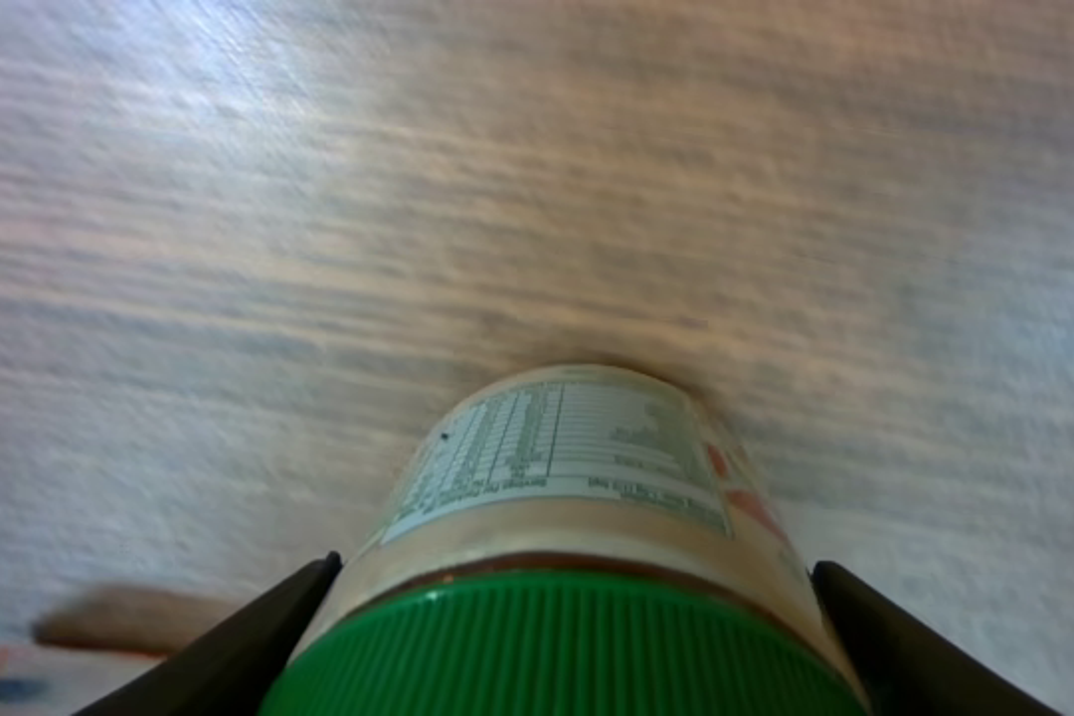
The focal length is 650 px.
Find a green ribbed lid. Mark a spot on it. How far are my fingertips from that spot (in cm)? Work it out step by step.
Where the fingertips would meet: pixel (572, 593), depth ~ 9.5 cm
Green ribbed lid: pixel (522, 643), depth ~ 5.7 cm
Forward = object depth - fingertip depth = 5.7 - 9.5 = -3.8 cm
Right of the fingertips ~ -0.4 cm
Down from the fingertips ~ -1.0 cm
Distance = sqrt(forward**2 + right**2 + down**2) = sqrt((-3.8)**2 + (-0.4)**2 + (-1.0)**2) = 3.9 cm
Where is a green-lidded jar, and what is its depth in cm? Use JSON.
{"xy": [573, 579], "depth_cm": 6.2}
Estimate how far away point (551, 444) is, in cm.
8.6
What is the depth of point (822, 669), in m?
0.064
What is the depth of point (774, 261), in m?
0.109
